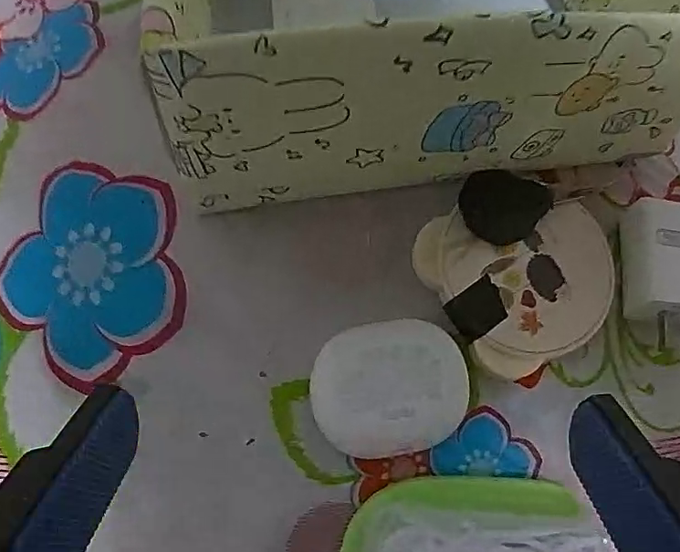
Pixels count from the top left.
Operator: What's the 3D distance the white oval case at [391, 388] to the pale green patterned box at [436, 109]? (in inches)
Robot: My estimate is 3.5 in.
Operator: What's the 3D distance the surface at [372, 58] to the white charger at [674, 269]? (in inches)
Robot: My estimate is 5.7 in.
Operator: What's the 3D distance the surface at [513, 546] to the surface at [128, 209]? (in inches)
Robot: My estimate is 7.5 in.
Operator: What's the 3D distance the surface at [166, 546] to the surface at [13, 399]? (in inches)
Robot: My estimate is 3.2 in.
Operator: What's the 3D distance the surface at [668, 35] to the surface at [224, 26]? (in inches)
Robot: My estimate is 7.3 in.
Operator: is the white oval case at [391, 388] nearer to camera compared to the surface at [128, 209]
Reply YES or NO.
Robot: YES.
